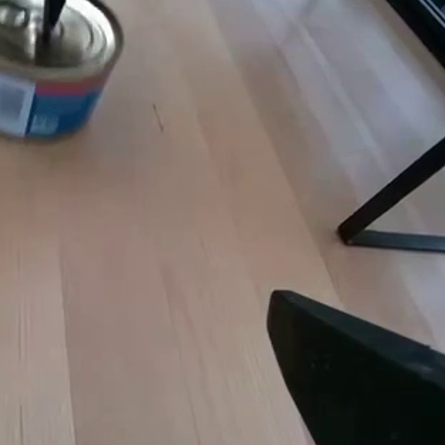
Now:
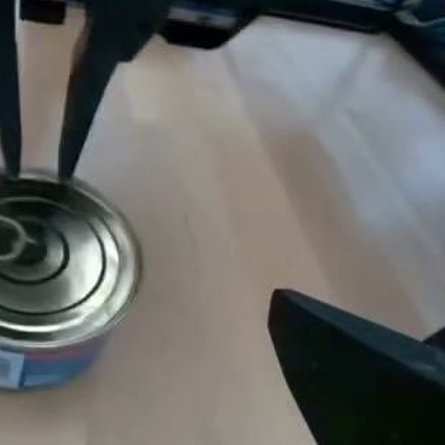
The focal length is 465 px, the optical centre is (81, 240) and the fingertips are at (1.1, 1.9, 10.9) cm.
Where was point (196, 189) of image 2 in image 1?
[167, 85]
